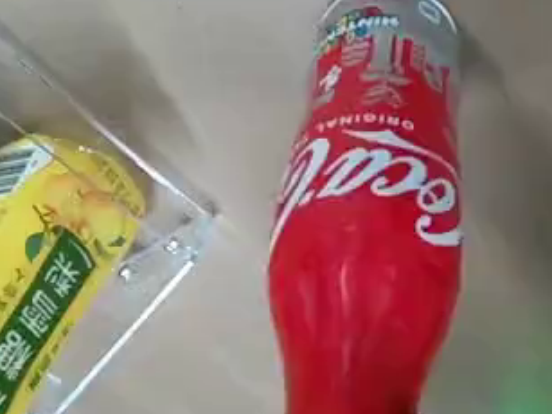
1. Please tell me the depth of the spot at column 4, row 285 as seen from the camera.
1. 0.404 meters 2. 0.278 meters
2. 0.278 meters
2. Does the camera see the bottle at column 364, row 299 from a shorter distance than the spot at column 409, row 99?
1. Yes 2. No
1. Yes
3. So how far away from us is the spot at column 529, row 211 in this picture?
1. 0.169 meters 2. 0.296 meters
2. 0.296 meters
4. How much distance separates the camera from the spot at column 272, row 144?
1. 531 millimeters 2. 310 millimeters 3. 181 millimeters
2. 310 millimeters
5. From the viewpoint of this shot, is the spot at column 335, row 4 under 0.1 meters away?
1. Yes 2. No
2. No
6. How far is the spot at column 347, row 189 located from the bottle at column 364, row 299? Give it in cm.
2.8 centimeters
